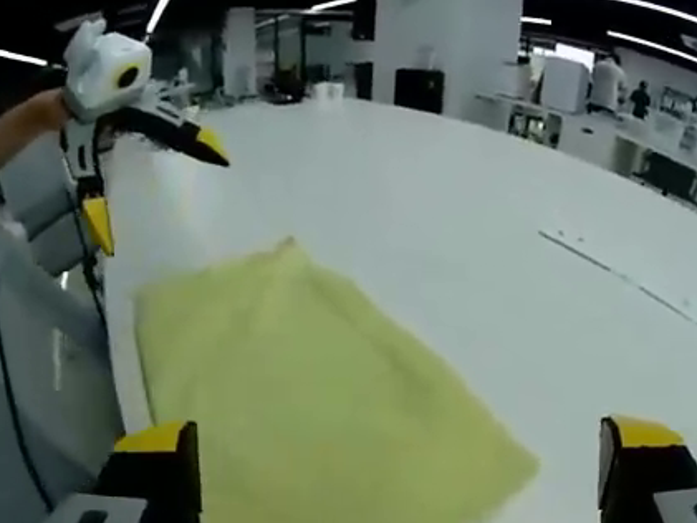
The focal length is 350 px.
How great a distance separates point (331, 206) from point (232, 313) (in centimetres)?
27.3

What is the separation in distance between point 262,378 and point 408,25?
3.275 meters

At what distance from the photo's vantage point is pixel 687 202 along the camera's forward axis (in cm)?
185.0

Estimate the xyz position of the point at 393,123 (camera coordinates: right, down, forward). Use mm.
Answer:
(140, -469, 1115)

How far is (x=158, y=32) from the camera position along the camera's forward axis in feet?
14.293

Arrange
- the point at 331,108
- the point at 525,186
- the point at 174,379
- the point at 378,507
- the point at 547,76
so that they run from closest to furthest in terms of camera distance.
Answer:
1. the point at 378,507
2. the point at 174,379
3. the point at 525,186
4. the point at 331,108
5. the point at 547,76

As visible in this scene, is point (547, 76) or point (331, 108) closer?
point (331, 108)

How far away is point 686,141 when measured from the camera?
51.15 inches

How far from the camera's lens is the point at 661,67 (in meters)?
3.450

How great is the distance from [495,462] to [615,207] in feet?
2.114

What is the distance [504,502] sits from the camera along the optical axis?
17.0 cm

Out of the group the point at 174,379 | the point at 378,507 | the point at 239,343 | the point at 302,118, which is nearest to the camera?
the point at 378,507

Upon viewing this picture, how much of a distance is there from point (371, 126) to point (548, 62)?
1775 millimetres

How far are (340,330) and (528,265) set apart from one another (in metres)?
0.258

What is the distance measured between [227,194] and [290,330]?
0.388 m

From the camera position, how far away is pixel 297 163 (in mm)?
744

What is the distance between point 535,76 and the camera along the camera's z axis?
2.090 meters

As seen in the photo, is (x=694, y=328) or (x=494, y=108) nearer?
(x=694, y=328)

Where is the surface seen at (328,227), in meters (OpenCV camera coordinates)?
(-0.028, -0.048, 0.492)

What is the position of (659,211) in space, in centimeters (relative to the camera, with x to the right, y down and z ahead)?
(71.9, -12.9, 57.4)

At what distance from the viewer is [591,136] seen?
1.756 m

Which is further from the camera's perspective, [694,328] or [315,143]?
[315,143]

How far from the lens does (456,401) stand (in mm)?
241
